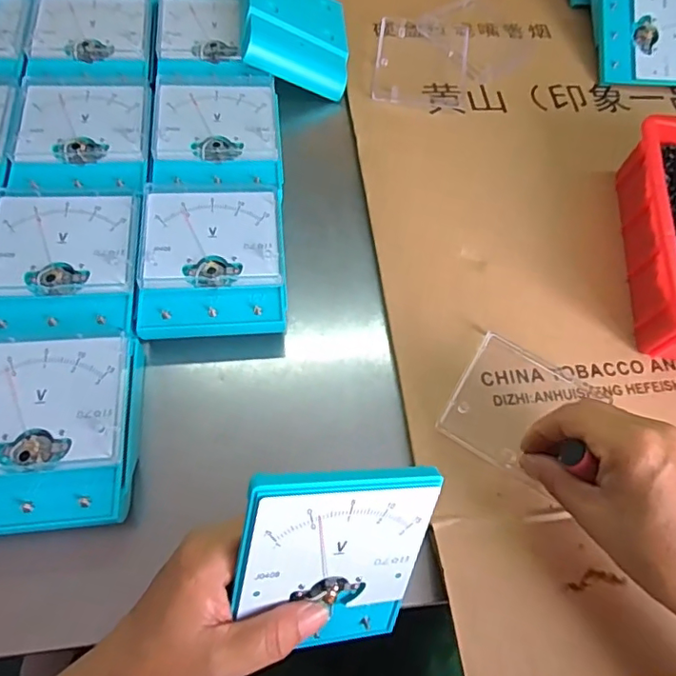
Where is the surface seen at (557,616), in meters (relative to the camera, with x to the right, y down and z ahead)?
(0.127, 0.161, 0.315)

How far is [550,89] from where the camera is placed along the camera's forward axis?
510 mm

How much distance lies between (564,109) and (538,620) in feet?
1.431

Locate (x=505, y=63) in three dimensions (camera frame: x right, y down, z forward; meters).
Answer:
(0.167, -0.275, 0.517)

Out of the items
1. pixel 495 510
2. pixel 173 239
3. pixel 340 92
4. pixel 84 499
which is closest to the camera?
pixel 84 499

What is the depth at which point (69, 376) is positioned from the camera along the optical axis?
1.071 ft

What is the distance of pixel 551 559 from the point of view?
33.0 cm

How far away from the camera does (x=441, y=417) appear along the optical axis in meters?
0.360

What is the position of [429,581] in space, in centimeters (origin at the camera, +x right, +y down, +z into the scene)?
(5.7, 15.1, 33.9)

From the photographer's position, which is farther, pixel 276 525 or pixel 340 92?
pixel 340 92

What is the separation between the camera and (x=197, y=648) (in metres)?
0.252

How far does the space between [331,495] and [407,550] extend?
65 mm

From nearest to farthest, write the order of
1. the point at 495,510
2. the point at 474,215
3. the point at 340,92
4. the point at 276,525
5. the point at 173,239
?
the point at 276,525 < the point at 495,510 < the point at 173,239 < the point at 474,215 < the point at 340,92

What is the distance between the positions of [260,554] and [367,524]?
0.054m

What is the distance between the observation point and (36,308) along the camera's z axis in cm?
34.9

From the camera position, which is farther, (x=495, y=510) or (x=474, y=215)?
(x=474, y=215)

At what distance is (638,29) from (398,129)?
0.887 feet

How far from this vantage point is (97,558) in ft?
1.112

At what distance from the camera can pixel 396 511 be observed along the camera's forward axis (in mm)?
268

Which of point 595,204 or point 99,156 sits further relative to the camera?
point 595,204

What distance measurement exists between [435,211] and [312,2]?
0.797 ft

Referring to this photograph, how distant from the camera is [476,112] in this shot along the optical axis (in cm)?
48.8

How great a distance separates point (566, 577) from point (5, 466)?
332 millimetres
